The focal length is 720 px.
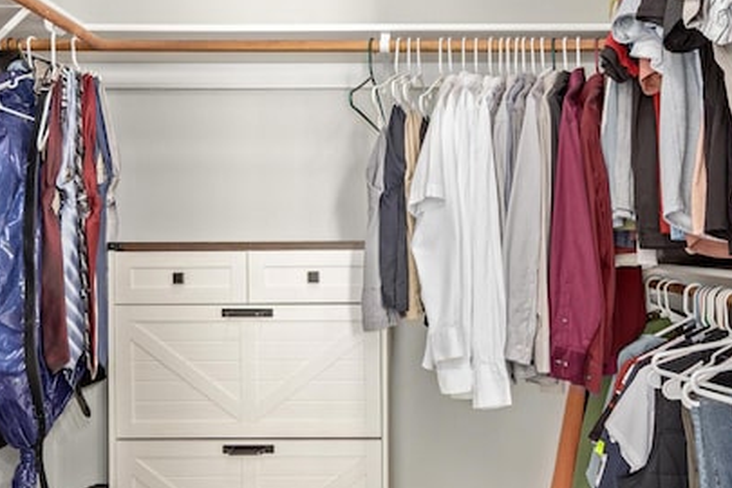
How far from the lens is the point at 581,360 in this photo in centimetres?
175

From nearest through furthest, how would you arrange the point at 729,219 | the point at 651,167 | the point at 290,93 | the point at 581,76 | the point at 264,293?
the point at 729,219, the point at 651,167, the point at 581,76, the point at 264,293, the point at 290,93

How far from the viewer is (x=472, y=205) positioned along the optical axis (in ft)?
6.16

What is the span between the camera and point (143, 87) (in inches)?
104

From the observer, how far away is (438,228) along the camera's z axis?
6.25 ft

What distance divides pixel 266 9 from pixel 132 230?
95 centimetres

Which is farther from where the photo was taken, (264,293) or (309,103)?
(309,103)

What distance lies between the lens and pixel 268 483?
2245mm

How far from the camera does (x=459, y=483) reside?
2628mm

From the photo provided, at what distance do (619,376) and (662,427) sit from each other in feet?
0.86

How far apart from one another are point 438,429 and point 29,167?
1.60 meters

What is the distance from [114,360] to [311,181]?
911 mm

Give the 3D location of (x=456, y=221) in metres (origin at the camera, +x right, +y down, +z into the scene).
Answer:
(0.24, -0.06, 1.89)

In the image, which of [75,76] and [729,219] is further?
[75,76]

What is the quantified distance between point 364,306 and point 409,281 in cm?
15

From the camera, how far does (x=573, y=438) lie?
92.8 inches

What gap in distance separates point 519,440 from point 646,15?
176 centimetres

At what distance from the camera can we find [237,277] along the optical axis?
7.39ft

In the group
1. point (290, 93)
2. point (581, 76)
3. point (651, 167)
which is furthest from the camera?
point (290, 93)

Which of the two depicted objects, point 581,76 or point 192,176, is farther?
point 192,176

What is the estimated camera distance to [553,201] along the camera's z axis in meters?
1.82

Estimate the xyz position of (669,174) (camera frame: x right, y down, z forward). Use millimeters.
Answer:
(590, -135, 1364)

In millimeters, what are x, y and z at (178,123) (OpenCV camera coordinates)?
(-685, -440, 2689)
